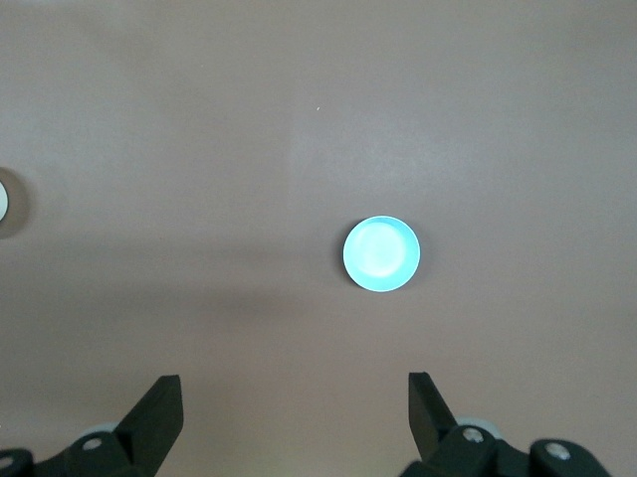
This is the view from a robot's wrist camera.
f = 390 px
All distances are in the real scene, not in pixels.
how far apart pixel (223, 250) and pixel (337, 116)
approx 29.1 centimeters
What's the depth to pixel (337, 116)?
Somewhere near 61.9 centimeters.
i need the depth for pixel (148, 379)
Depth: 67.9 centimeters.
Tell me how far into the scene pixel (223, 250) sits, measured from the camera.
About 64.9 centimeters from the camera.
How much distance separates the camera from pixel (553, 82)?
Roughly 60.6 centimeters from the viewpoint.
What depth does the camera see pixel (81, 229) at?
The camera is 64.8 centimeters from pixel (81, 229).
